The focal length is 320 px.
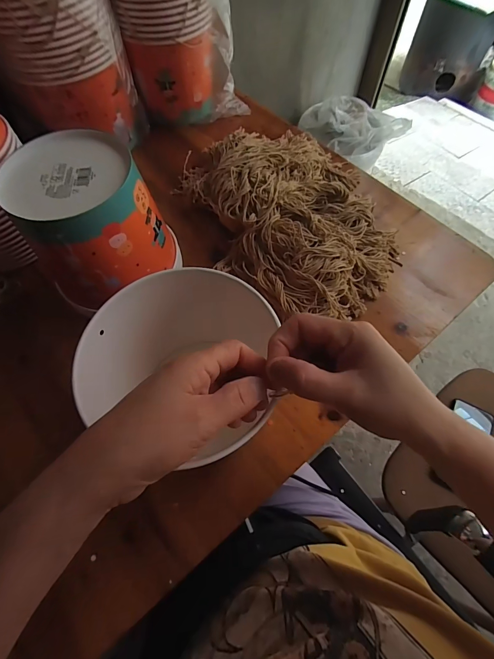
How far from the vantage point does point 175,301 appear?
12.30 inches

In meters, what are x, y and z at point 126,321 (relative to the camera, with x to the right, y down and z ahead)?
(-0.109, -0.007, 0.286)

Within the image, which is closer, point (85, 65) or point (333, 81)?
point (85, 65)

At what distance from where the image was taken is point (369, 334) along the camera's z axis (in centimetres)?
20.1

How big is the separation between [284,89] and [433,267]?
0.975 meters

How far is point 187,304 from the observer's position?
12.63 inches

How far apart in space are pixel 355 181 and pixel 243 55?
2.669 feet

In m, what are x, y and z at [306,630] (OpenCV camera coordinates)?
(0.047, 0.237, 0.249)

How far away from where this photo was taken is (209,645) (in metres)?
0.272

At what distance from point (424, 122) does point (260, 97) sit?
1427 millimetres

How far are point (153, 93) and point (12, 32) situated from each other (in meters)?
0.206

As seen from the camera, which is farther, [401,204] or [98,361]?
[401,204]

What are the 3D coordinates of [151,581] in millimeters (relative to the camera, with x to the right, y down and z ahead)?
(-89, 235, 296)

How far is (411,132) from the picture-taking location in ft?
5.983

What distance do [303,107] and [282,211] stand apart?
0.979m

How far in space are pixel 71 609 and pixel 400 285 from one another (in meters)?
0.502

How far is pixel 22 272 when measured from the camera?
0.430 metres

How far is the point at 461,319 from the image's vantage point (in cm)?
115.3

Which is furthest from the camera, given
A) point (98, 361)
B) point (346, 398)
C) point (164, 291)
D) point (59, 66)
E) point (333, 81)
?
point (333, 81)

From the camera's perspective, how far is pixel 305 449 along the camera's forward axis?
0.344m

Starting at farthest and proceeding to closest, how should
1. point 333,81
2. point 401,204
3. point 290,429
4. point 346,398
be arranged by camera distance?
point 333,81 > point 401,204 > point 290,429 > point 346,398

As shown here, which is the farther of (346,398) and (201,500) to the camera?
(201,500)

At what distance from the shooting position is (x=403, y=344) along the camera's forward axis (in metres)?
0.395
